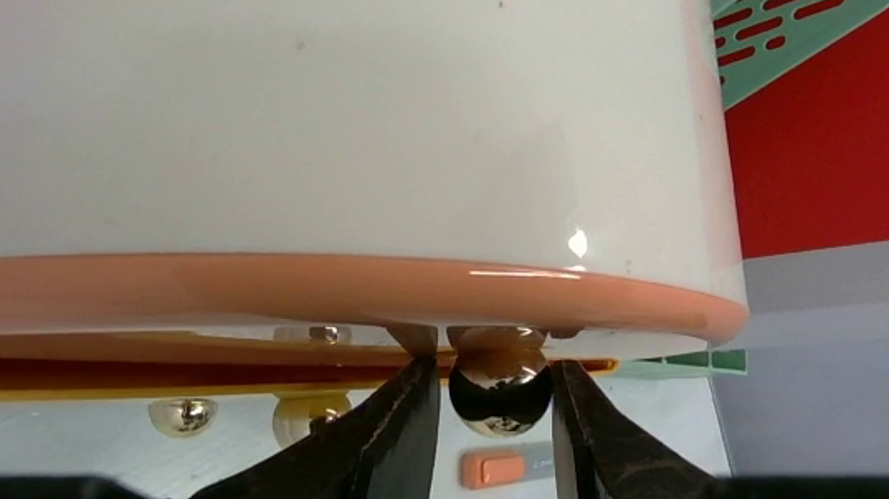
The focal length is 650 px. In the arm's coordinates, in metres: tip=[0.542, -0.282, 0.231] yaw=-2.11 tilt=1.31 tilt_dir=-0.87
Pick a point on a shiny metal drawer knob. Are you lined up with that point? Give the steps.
Shiny metal drawer knob: at (498, 394)
Spot straight below the gripper: (493, 371)
Error right in the image ≈ -0.009 m
Error up in the image ≈ -0.007 m
Image right, in the arm's axes = (cos(yaw), sin(yaw)) = (cos(-2.11), sin(-2.11)) = (-0.513, -0.858)
Image up, in the arm's axes = (-sin(yaw), cos(yaw)) = (0.858, -0.513)
Move = error right · image right + error up · image up = -0.009 · (-0.513, -0.858) + (-0.007) · (0.858, -0.513) = (-0.001, 0.011) m
Target = tip + move = (0.542, -0.282) + (-0.001, 0.011) = (0.541, -0.271) m
Distance to move = √((-0.001)² + 0.011²) = 0.011 m
Lined up (within 0.02 m)? 0.011 < 0.02, so yes
